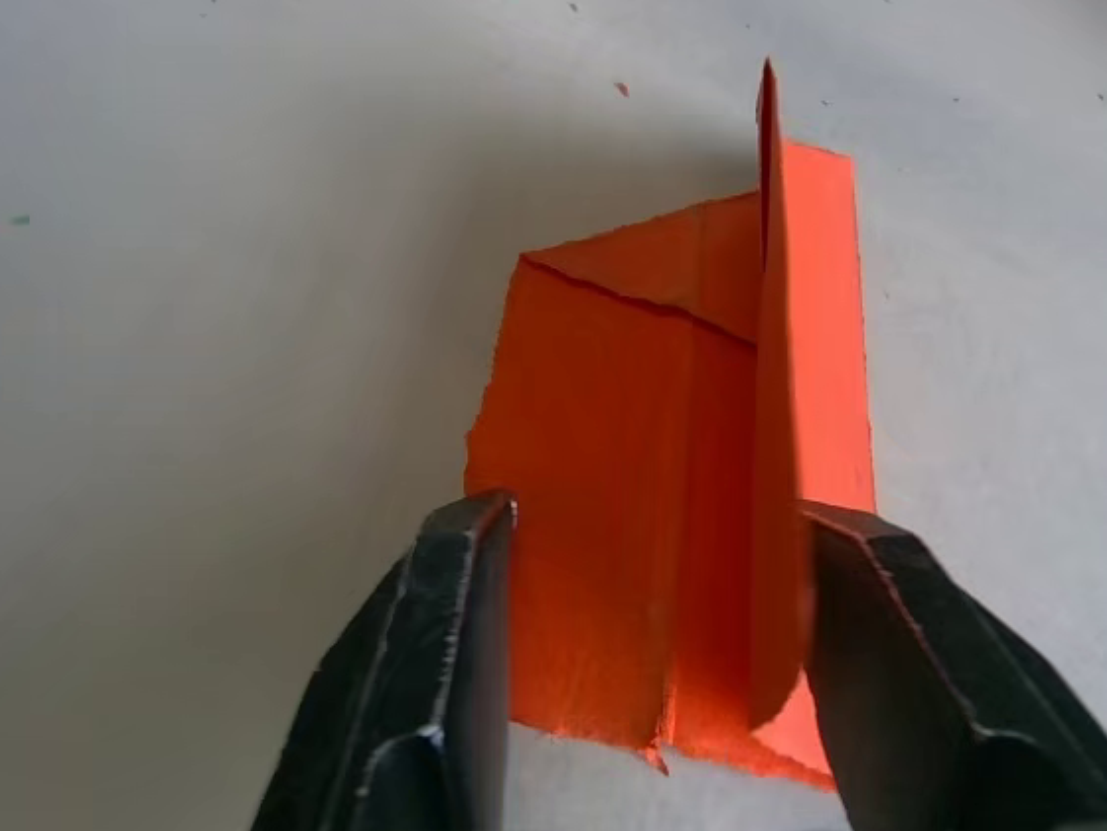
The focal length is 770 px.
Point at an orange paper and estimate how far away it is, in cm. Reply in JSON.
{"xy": [673, 395], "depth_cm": 11.5}
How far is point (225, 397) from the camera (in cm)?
11.3
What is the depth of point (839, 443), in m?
0.125
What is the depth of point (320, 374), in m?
0.121
